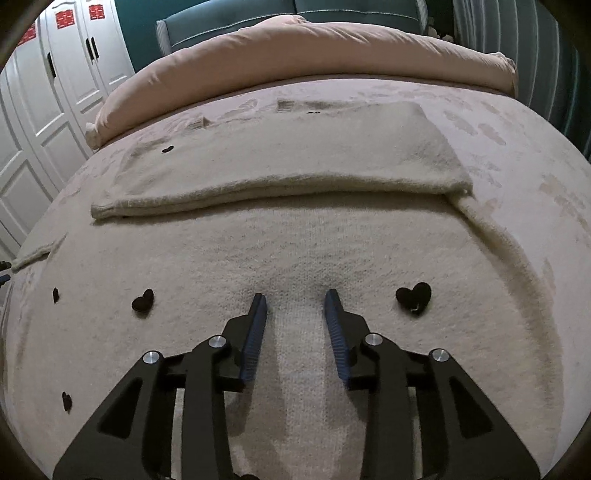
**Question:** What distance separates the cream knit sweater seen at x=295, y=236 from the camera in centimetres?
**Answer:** about 15.1cm

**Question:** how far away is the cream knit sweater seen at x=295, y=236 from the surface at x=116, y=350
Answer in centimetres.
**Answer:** about 15.7cm

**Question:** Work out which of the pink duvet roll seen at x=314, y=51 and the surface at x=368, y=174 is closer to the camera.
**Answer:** the surface at x=368, y=174

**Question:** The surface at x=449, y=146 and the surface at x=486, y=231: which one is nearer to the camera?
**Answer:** the surface at x=486, y=231

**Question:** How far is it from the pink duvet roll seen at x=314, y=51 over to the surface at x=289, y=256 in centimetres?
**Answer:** about 55.5cm

